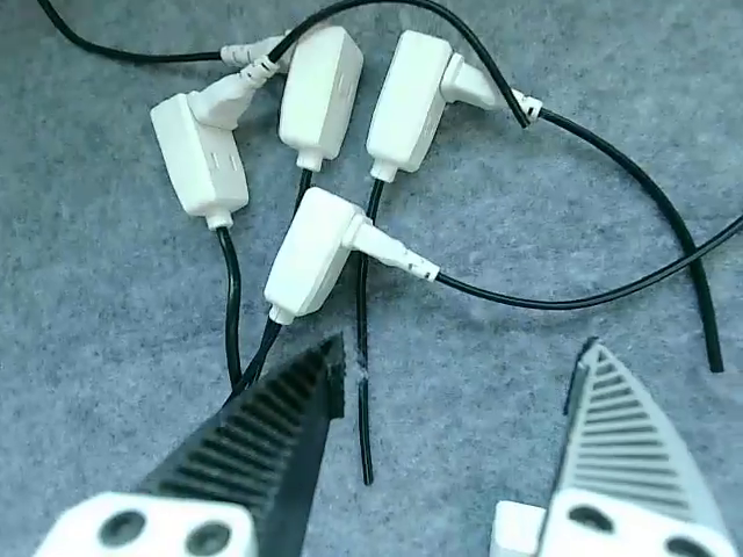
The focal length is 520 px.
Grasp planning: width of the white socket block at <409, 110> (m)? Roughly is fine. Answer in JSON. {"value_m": 0.03}
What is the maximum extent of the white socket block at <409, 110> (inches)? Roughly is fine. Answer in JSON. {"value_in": 2}
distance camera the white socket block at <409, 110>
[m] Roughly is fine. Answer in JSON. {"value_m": 0.20}
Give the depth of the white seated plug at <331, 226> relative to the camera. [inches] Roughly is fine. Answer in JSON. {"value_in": 8}
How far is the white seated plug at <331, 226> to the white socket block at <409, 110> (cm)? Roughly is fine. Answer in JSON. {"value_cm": 5}
